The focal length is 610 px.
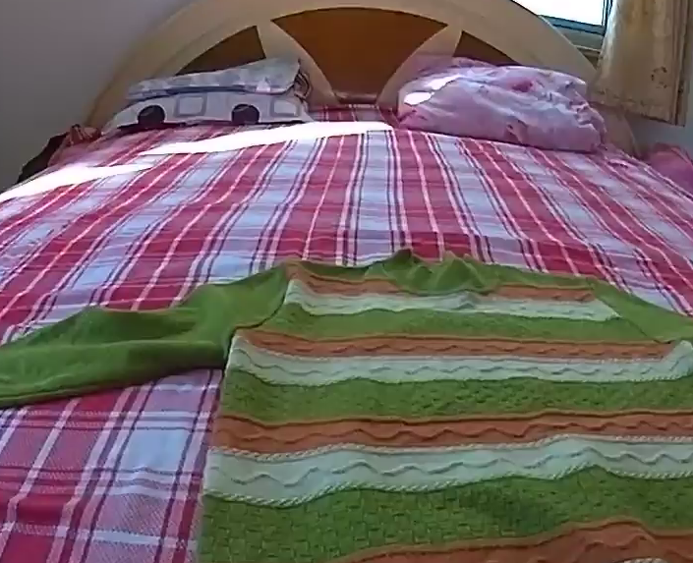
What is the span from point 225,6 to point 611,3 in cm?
128.8

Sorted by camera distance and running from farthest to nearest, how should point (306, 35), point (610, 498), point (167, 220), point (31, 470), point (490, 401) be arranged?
point (306, 35), point (167, 220), point (490, 401), point (31, 470), point (610, 498)

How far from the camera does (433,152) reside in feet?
4.290

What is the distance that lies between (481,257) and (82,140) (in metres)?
1.611

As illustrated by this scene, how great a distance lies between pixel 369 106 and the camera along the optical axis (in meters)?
1.971

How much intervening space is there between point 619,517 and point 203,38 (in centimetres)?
199.4

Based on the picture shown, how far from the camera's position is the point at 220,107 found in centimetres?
167.4

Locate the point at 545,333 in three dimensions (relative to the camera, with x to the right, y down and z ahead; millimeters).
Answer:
(180, 42, 526)

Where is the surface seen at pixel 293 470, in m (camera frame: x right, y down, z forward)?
(-0.033, 0.114, 0.351)

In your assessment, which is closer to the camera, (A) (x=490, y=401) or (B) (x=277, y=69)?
(A) (x=490, y=401)

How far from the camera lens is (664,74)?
1.766 meters

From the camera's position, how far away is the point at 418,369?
1.506ft

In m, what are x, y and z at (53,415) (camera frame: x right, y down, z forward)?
(-0.222, 0.090, 0.406)

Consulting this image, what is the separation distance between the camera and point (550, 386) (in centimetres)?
43.5

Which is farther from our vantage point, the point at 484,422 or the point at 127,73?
the point at 127,73

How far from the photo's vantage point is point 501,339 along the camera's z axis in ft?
1.661

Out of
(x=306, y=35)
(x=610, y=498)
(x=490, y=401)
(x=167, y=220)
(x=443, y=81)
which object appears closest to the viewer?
(x=610, y=498)

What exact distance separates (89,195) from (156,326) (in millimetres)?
602

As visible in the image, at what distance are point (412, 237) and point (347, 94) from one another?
1.362 meters

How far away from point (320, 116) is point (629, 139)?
106.4 cm

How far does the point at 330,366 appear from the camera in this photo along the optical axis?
465 millimetres

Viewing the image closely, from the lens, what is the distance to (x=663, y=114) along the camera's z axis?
1830 mm
